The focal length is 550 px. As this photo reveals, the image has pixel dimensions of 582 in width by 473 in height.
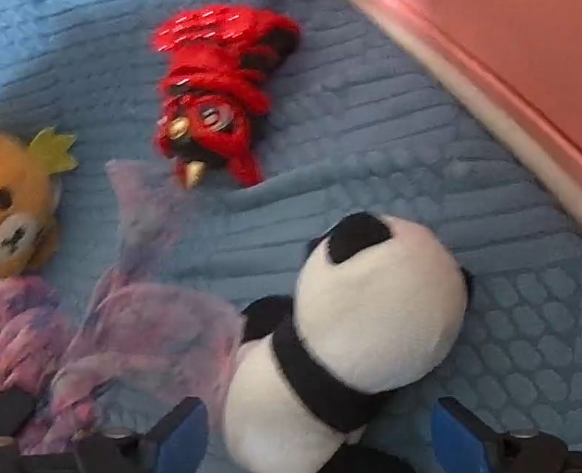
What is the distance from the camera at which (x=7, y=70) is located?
28.6 centimetres

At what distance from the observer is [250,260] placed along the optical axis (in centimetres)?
25.0

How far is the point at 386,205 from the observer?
218 millimetres

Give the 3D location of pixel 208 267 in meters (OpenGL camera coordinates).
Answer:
(-0.040, -0.015, -0.263)

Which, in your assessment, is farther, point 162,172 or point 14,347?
point 162,172

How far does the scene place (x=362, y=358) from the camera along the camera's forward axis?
6.12 inches

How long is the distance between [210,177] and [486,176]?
0.434 feet

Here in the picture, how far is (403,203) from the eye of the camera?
21.5 cm

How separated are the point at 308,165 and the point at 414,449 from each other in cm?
13.2

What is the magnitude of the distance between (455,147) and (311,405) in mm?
118

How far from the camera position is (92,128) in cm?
33.4

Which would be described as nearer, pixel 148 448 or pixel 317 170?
pixel 148 448

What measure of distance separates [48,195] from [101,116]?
0.198 ft

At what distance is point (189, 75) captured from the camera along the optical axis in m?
0.246

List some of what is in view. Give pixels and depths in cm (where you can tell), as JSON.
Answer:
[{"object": "panda plush", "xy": [346, 354], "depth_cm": 15.6}, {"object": "pink box", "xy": [566, 31]}]

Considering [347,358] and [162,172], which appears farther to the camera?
[162,172]

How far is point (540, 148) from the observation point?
0.588ft

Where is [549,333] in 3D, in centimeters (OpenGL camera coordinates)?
(8.4, -3.0, -16.1)
